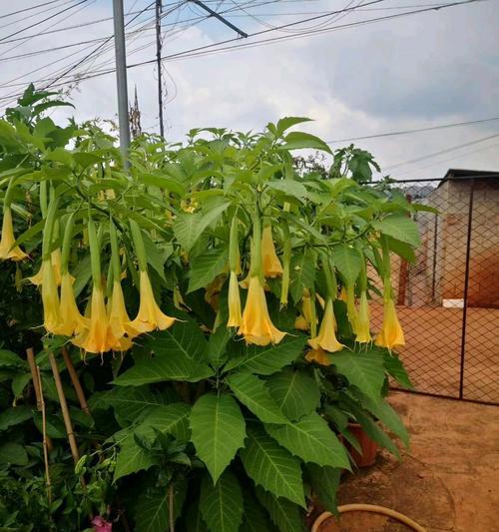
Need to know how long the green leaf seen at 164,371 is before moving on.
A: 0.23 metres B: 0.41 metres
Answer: A: 0.23 metres
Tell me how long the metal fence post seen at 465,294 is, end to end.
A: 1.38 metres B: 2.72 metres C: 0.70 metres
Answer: A: 1.38 metres
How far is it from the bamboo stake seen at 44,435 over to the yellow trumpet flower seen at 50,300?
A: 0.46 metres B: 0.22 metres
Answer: A: 0.46 metres
